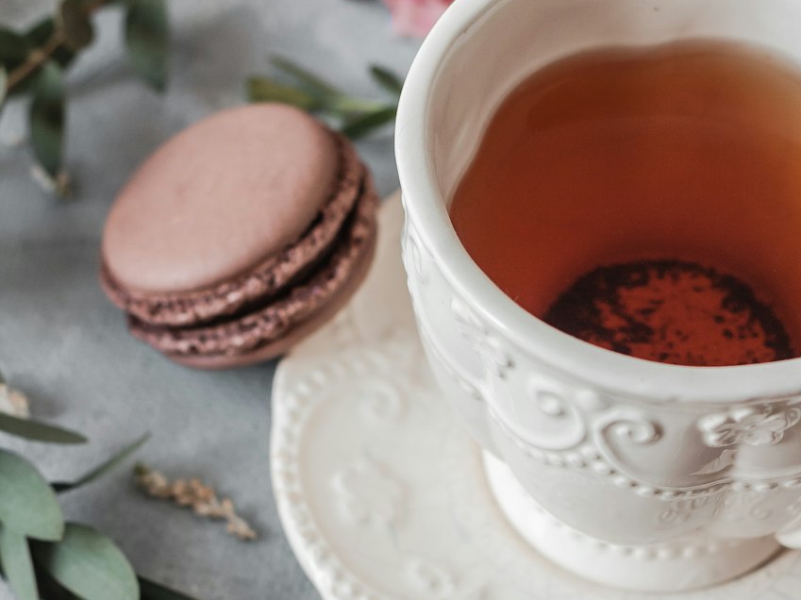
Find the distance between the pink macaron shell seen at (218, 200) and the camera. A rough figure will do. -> 12 inches.
